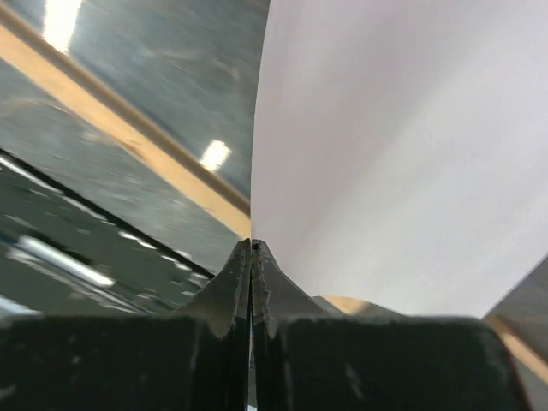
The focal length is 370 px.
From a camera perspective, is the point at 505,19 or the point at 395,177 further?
the point at 395,177

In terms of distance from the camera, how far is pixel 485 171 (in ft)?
0.90

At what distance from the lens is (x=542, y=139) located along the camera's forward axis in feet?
0.88

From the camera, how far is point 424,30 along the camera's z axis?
21.5 centimetres

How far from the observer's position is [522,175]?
0.28 metres

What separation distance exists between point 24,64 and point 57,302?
0.19 m

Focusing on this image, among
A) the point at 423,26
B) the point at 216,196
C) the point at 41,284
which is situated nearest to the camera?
the point at 423,26

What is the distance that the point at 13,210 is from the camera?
25.3 centimetres

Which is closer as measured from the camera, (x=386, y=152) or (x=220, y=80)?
(x=220, y=80)

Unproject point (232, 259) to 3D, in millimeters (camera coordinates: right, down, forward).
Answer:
(-14, 17, 119)

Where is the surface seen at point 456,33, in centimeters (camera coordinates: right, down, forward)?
(10.6, -10.0, 21.9)

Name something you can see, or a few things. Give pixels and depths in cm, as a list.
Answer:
- table (152,69): 21.8 cm

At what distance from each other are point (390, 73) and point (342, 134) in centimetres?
4.5

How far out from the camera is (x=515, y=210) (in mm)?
297

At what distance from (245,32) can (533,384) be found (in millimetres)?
468

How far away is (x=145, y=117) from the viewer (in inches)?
9.05

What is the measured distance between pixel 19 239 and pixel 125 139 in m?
0.13

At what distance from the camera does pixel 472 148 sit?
0.27 meters
